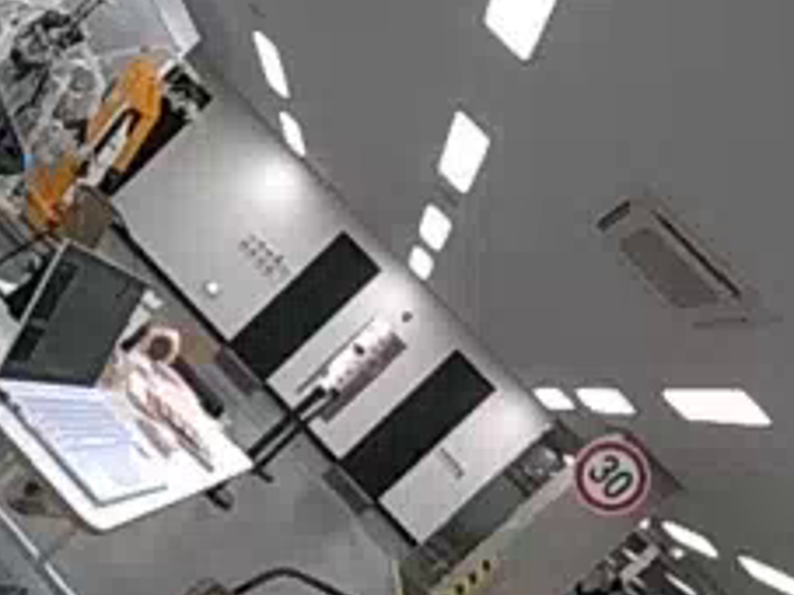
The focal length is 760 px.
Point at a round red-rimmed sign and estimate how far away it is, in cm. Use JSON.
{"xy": [613, 470], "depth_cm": 458.0}
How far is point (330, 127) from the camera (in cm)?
731.3
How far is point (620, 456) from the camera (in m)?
4.586
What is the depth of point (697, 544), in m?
8.511
